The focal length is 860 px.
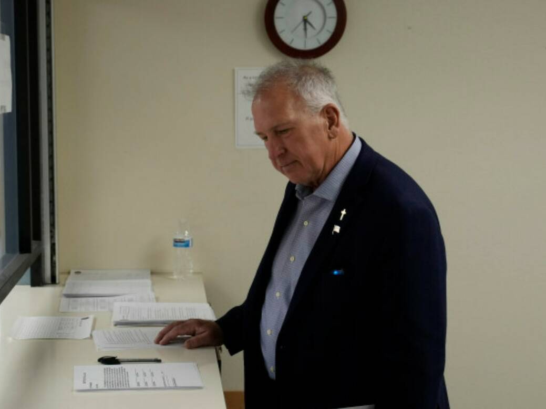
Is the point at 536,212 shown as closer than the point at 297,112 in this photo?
No

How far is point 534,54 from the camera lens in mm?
3513

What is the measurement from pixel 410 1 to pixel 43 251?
5.74 ft

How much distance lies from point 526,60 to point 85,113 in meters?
1.80

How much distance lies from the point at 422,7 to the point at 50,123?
1544mm

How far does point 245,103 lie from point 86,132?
0.64 metres

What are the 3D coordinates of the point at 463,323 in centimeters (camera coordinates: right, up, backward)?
(81, -50, -364)

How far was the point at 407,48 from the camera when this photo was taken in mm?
3479

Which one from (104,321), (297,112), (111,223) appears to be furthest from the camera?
(111,223)

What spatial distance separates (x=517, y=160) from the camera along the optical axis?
140 inches

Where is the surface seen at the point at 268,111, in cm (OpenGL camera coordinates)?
(-1, 23, -208)

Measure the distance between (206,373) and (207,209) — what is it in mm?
1368

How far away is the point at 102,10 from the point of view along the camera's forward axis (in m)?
3.36

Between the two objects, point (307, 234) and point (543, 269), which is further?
point (543, 269)

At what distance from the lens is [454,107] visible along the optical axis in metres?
3.52

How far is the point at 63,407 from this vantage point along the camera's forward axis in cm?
196

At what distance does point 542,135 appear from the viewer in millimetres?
3560

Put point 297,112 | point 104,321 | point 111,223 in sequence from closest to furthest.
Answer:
point 297,112 → point 104,321 → point 111,223

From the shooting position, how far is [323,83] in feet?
6.90

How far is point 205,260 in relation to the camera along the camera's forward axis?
3.54 meters

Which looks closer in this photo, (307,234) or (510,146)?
(307,234)

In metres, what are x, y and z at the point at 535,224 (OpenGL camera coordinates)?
(1.10, -0.09, -3.60)

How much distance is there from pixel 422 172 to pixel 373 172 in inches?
61.5
